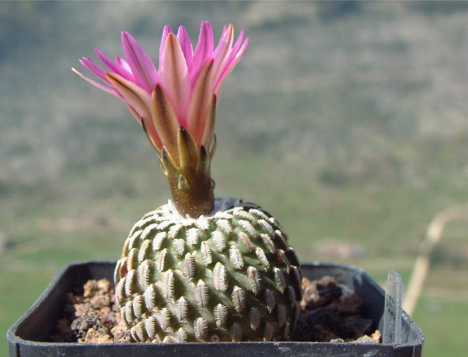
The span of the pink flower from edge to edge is 2.4 centimeters.
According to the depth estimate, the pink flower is 13.5 centimeters from the camera.
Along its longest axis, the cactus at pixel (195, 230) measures 4.8 centimeters.
